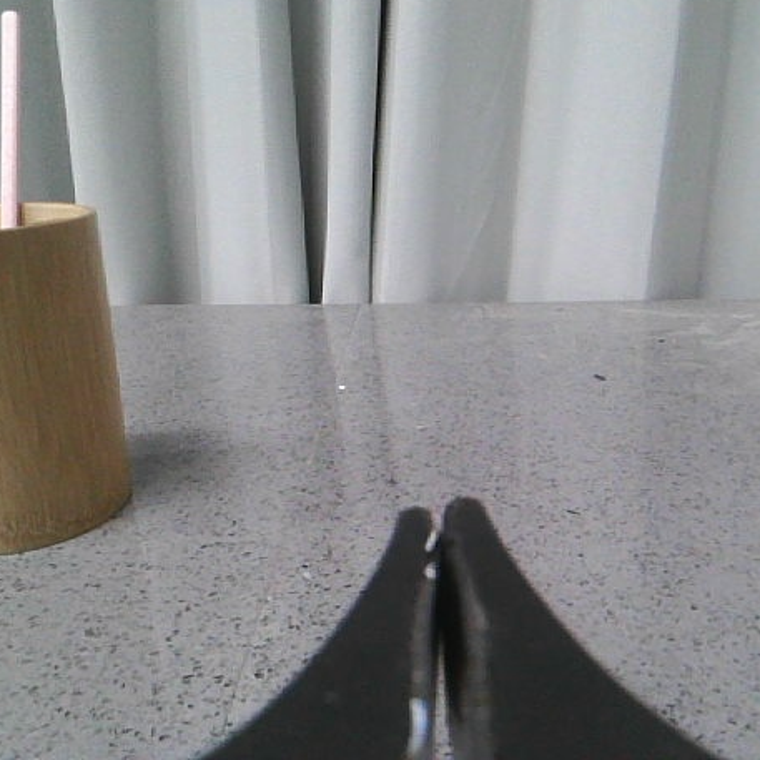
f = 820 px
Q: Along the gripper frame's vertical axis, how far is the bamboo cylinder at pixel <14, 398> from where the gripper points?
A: Down: 57 millimetres
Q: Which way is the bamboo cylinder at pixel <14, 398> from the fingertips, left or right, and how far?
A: Left: 162 millimetres
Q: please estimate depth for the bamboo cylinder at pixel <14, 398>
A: Around 309 millimetres
